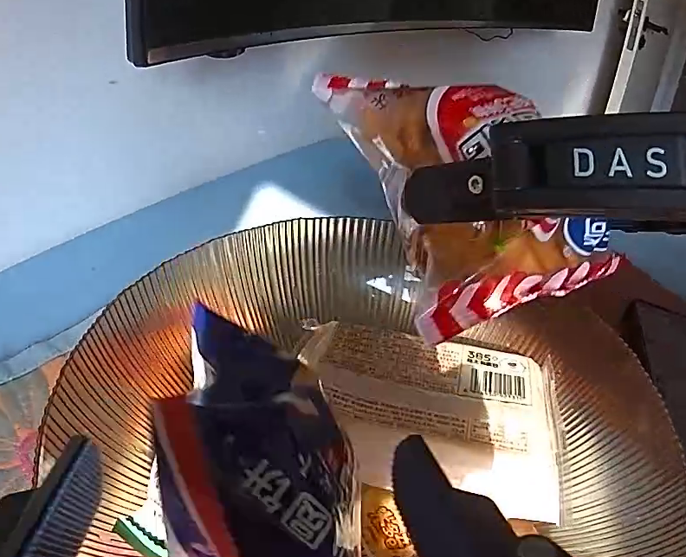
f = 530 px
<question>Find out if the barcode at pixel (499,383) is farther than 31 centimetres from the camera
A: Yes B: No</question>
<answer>B</answer>
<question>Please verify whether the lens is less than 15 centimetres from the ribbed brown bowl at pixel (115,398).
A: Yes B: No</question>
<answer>B</answer>
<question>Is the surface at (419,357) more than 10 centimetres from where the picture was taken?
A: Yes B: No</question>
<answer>A</answer>
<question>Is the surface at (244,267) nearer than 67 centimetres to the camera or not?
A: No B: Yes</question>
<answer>B</answer>
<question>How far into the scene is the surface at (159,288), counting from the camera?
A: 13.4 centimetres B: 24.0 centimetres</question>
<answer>B</answer>
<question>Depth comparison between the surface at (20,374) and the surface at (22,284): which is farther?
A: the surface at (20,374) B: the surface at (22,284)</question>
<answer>B</answer>
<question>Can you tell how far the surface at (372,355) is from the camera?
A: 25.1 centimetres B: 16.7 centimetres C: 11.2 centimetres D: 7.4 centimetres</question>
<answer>A</answer>
